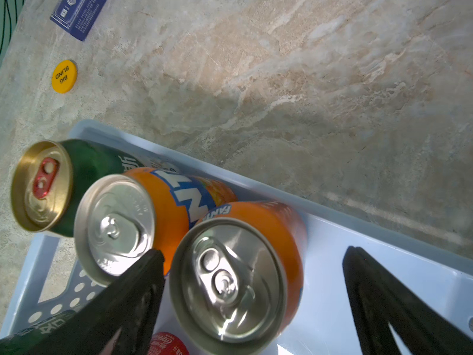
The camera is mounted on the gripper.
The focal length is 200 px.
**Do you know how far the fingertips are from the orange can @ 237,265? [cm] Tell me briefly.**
The orange can @ 237,265 sits 1.8 centimeters from the gripper's fingertips.

